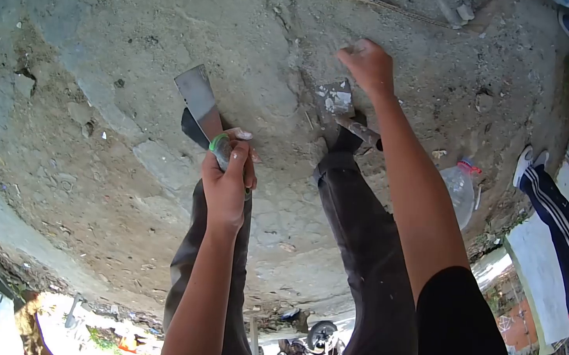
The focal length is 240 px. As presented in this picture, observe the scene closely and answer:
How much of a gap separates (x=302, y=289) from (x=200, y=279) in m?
1.283

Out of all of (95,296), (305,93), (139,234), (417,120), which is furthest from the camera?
(95,296)

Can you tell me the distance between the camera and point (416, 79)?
24.07 inches

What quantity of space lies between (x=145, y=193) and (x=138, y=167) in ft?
0.332

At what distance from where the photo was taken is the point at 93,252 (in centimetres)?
96.9

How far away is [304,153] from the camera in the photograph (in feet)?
2.368

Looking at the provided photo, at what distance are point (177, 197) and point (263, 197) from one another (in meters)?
0.295

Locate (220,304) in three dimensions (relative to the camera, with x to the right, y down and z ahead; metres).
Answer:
(-0.085, 0.168, 0.281)

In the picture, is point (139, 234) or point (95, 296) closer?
point (139, 234)

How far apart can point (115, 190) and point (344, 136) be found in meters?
0.816

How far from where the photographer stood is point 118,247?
3.161 feet

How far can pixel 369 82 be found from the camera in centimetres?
34.8

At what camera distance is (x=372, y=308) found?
36.4 centimetres

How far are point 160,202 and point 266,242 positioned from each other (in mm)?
458

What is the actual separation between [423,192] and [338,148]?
0.487m

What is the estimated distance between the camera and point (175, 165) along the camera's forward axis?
26.14 inches

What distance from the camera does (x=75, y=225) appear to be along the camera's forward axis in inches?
31.55

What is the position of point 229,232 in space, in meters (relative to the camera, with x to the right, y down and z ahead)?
(-0.073, 0.072, 0.308)

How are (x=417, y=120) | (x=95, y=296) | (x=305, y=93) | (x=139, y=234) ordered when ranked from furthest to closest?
1. (x=95, y=296)
2. (x=139, y=234)
3. (x=417, y=120)
4. (x=305, y=93)

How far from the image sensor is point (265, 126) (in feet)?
2.102

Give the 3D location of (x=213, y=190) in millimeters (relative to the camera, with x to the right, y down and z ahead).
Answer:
(-91, 16, 300)

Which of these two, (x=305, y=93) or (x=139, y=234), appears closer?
(x=305, y=93)
